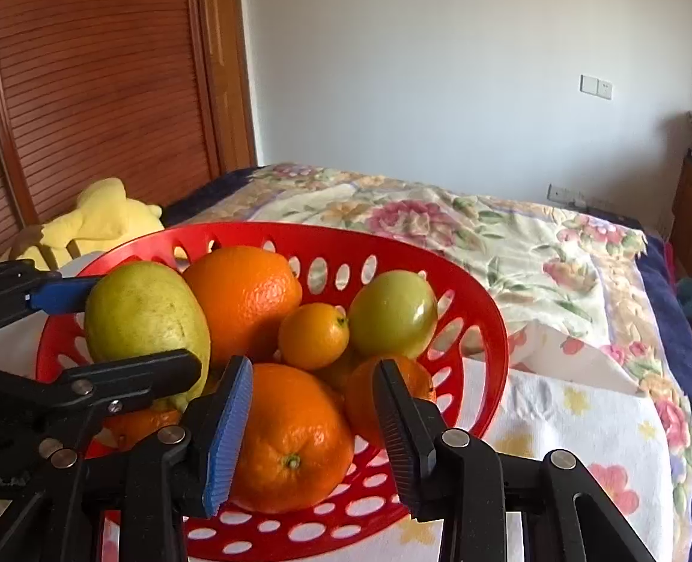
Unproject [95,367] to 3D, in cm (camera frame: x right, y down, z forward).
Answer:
(-8.1, 3.0, 9.9)

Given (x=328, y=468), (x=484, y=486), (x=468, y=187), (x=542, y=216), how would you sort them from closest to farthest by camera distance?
1. (x=484, y=486)
2. (x=328, y=468)
3. (x=542, y=216)
4. (x=468, y=187)

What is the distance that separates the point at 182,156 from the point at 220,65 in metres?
1.054

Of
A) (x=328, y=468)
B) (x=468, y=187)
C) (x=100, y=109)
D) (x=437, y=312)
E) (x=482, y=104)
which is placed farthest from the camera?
(x=468, y=187)

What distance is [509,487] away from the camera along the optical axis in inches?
2.68

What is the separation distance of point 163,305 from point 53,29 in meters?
0.919

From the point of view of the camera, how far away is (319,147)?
6.864 ft

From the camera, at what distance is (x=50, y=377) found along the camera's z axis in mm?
140

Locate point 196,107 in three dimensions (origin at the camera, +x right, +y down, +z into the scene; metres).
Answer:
(-0.482, -0.571, 1.045)

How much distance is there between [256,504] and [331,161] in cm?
213.6

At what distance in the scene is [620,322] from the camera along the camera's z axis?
67.3 cm

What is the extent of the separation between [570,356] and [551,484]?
409 millimetres

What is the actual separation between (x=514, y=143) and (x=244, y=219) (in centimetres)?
140.7

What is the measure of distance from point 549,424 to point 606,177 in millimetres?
1858

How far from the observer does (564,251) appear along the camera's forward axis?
90.4 centimetres

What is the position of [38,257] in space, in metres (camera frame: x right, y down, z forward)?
(-0.535, -0.036, 0.484)

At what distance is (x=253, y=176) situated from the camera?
1.257 m

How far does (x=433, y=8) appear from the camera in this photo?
1.389m

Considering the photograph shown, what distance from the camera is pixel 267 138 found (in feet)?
7.186

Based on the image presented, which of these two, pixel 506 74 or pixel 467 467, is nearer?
pixel 467 467

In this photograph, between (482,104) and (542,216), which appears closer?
(542,216)

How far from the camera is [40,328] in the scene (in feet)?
0.954

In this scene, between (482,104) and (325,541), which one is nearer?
(325,541)
